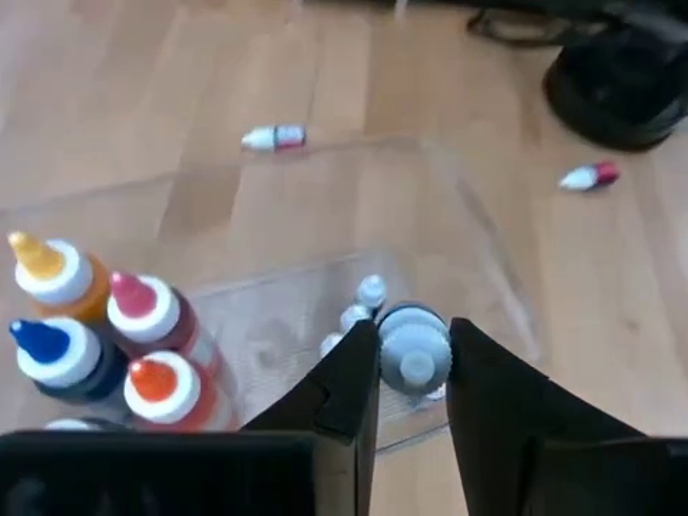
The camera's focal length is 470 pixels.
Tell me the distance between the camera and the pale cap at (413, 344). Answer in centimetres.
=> Roughly 9.4 centimetres
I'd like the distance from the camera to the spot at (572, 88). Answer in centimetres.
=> Roughly 40.8 centimetres
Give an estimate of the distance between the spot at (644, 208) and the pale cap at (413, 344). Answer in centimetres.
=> Roughly 38.0 centimetres
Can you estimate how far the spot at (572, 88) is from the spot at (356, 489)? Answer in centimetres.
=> Roughly 44.3 centimetres
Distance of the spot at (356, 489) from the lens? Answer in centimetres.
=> Roughly 6.1 centimetres
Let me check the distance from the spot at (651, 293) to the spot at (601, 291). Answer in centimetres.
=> Roughly 4.1 centimetres
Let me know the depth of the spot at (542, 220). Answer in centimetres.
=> Roughly 36.9 centimetres
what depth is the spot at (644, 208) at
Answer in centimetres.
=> Roughly 38.1 centimetres
